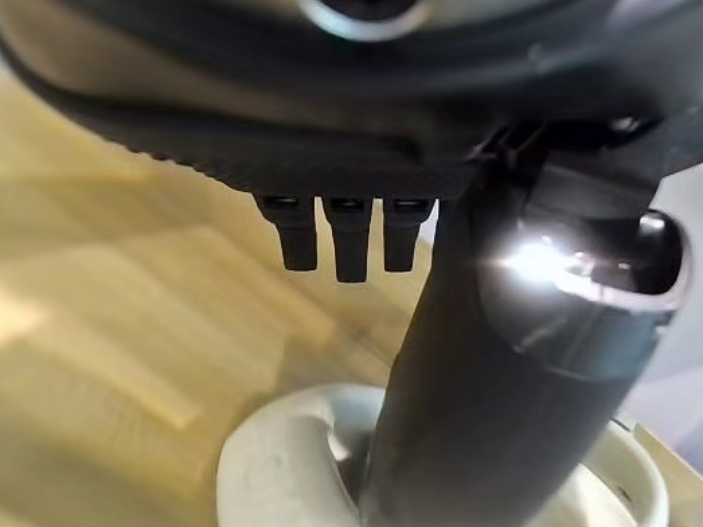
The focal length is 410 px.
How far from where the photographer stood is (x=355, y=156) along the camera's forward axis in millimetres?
62

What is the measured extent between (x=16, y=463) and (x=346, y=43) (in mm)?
123

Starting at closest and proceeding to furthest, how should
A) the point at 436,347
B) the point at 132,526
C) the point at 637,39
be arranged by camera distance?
the point at 637,39, the point at 436,347, the point at 132,526

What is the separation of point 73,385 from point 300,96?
118 mm

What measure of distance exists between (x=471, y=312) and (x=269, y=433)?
9.9cm

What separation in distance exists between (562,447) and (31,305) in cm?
15.1

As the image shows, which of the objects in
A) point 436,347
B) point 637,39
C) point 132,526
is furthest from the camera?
point 132,526

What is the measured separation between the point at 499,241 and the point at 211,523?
11.8cm

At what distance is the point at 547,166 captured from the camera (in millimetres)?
57

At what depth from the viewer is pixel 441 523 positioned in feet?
0.287

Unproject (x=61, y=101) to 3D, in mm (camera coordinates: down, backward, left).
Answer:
(-21, -58, 38)

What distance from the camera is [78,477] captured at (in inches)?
4.33

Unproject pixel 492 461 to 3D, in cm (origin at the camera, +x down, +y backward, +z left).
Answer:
(3.7, -7.2, -2.6)

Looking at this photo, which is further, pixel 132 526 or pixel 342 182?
pixel 132 526

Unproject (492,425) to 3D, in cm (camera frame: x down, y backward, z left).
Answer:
(2.8, -6.8, -2.4)

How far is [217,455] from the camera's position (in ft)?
0.444

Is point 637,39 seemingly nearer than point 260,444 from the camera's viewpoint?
Yes

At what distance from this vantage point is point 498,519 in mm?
83

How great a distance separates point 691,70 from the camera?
0.047 m

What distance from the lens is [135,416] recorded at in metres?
0.129

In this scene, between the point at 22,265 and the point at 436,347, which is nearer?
the point at 436,347

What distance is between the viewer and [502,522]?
84 mm

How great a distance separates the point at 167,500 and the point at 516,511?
0.095 m
